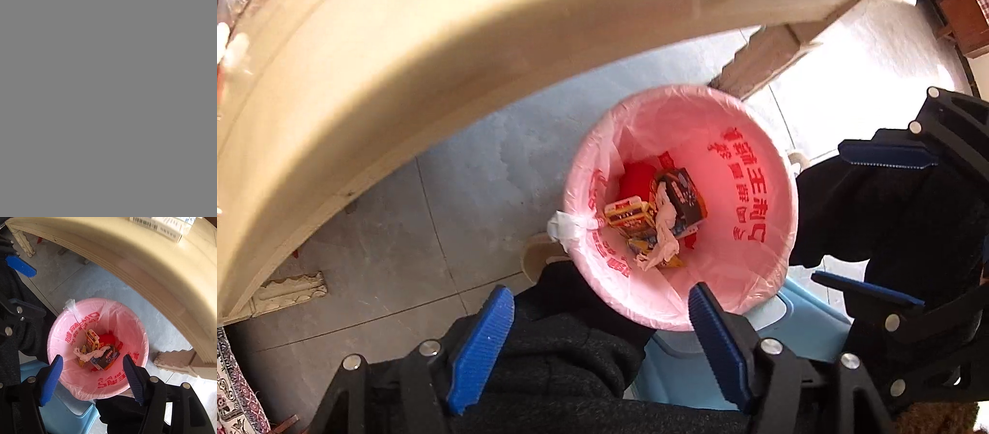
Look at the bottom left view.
The distance separating the point at 119,252 and the dark box at 109,356 is roughly 0.382 meters.
A straight line from the light blue stool at 65,413 to the yellow box at 92,341 would be 0.278 meters long.
The crumpled white tissue at 92,354 has a depth from the camera of 0.436 meters.
The real-world distance between the pink bag at 134,329 and the crumpled white tissue at 92,354 is approximately 0.203 meters.
Looking through the camera, the dark box at 109,356 is about 0.453 meters away.
As the crow flies, the point at 158,336 to the point at 88,274 is 0.516 meters.
Of the light blue stool at 65,413 and the yellow box at 92,341, the one with the larger depth is the yellow box.
